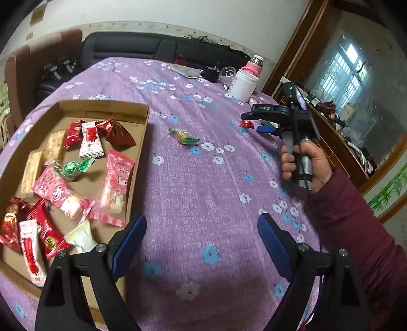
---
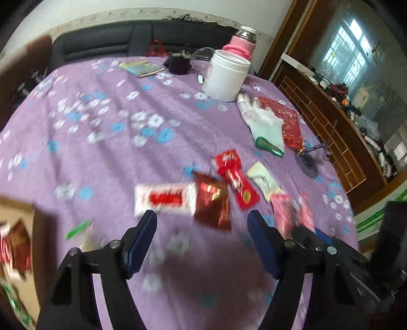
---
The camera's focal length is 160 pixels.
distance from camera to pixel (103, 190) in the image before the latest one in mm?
146 millimetres
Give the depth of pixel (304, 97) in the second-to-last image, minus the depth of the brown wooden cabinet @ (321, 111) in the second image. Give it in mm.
320 millimetres
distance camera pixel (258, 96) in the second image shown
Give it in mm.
385 millimetres
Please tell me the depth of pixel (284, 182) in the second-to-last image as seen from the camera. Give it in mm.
302 millimetres
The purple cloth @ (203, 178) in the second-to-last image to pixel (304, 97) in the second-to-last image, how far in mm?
1362 millimetres
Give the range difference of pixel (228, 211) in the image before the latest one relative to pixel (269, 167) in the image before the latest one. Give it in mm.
-105 millimetres
